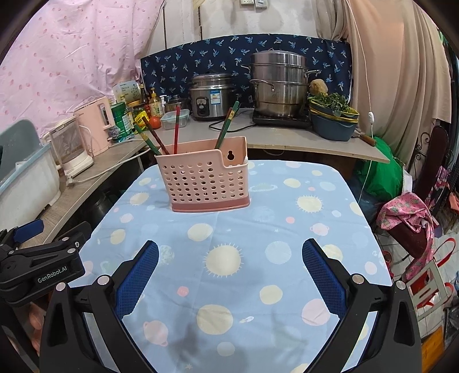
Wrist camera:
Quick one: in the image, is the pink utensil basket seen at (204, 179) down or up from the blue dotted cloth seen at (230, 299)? up
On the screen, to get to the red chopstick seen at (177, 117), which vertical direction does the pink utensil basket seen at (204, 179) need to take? up
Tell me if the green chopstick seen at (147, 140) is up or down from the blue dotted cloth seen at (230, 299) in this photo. up
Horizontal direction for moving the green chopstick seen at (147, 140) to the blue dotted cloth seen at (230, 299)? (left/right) right
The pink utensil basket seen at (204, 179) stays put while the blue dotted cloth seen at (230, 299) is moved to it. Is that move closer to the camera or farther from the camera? farther
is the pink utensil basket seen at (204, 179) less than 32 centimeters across yep
